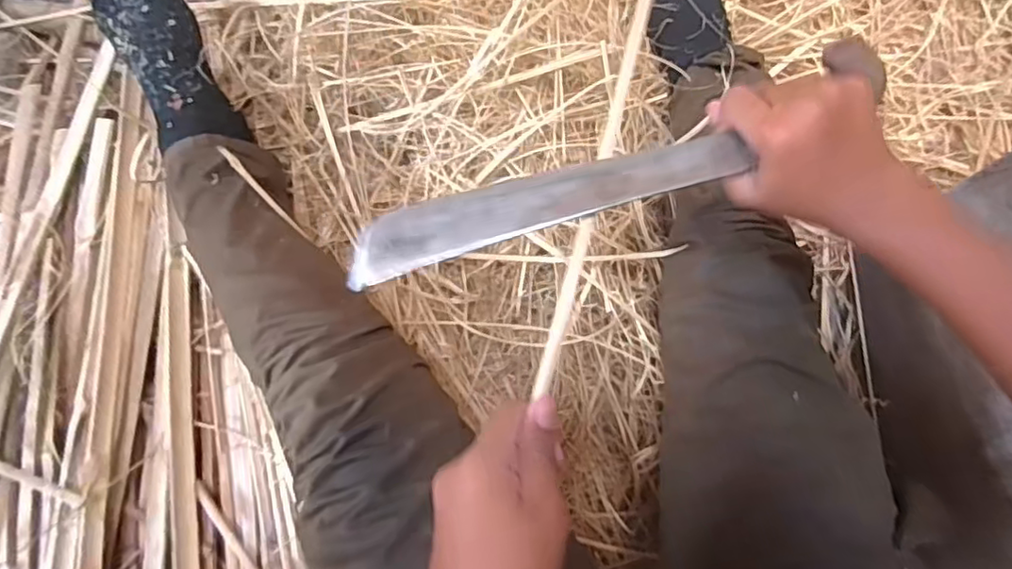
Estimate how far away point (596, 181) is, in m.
0.389
